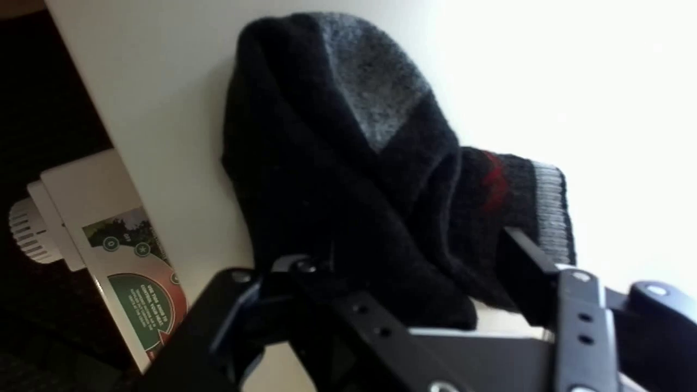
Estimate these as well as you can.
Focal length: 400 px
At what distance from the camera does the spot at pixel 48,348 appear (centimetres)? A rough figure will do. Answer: 87 centimetres
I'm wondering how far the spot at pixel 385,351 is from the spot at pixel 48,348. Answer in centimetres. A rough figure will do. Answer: 108 centimetres
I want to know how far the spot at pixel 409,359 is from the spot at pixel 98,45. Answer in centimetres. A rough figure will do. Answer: 16 centimetres
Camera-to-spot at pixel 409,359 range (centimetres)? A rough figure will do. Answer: 8 centimetres
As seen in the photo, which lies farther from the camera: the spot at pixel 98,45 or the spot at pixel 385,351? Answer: the spot at pixel 98,45
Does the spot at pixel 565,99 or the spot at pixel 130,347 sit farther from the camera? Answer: the spot at pixel 130,347
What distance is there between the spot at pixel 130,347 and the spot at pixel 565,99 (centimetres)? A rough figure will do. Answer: 37 centimetres
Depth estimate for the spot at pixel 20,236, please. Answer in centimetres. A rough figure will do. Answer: 32 centimetres
